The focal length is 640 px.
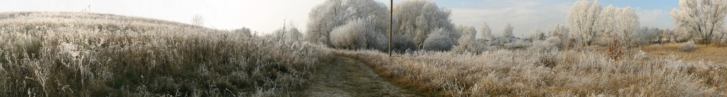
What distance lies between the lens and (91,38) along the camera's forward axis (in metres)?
9.64

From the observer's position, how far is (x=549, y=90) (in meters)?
7.99

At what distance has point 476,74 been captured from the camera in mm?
9674

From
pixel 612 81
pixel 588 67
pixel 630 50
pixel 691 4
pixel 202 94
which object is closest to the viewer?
pixel 202 94

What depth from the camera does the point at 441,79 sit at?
8968mm

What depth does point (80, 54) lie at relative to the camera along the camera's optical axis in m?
7.77

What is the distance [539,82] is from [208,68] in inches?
178

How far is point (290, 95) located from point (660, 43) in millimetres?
43298

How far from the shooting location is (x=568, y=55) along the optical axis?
60.9 ft

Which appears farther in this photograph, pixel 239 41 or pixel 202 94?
pixel 239 41

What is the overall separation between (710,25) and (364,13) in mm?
23455

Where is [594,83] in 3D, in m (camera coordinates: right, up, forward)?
(3.04, -0.47, 8.84)

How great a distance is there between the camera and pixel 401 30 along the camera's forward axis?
43166 millimetres

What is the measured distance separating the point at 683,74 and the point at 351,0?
27820 millimetres

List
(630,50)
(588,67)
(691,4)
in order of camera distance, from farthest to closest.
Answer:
(691,4) → (630,50) → (588,67)

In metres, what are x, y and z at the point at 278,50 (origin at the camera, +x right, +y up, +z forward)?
(-1.48, -0.03, 10.79)

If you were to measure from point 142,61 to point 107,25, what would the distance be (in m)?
6.99

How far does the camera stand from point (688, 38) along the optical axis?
46003mm

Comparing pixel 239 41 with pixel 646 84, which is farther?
pixel 239 41

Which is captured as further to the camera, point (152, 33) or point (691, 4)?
point (691, 4)

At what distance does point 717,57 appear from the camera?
31.7 meters

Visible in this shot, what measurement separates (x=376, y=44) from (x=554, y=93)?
89.8ft

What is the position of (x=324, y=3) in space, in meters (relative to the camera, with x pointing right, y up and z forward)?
(-2.46, 2.71, 38.77)
